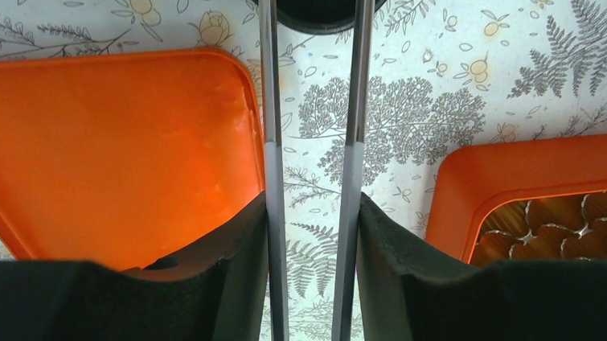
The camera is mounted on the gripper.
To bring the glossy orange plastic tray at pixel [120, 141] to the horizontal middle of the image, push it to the right.
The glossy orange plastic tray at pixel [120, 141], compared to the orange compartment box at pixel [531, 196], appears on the left side in the image.
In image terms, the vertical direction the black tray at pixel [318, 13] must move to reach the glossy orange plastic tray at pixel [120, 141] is down.
